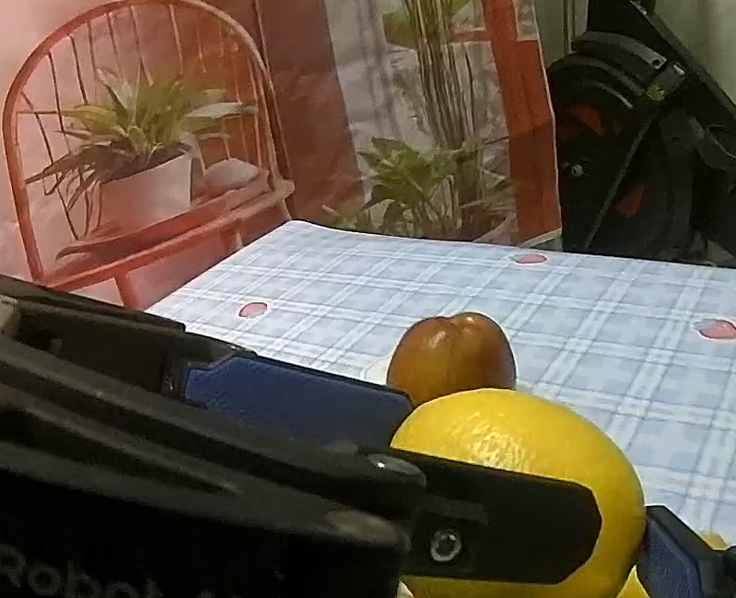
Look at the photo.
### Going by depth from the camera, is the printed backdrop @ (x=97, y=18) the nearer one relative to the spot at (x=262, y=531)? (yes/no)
No

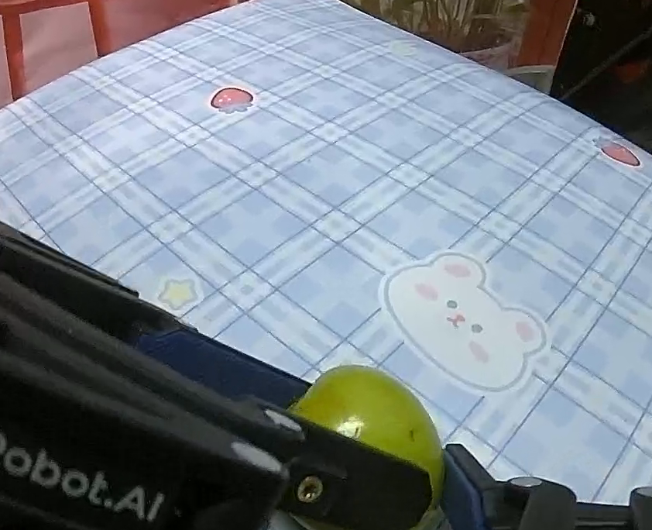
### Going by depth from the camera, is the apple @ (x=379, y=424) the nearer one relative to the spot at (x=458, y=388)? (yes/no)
Yes

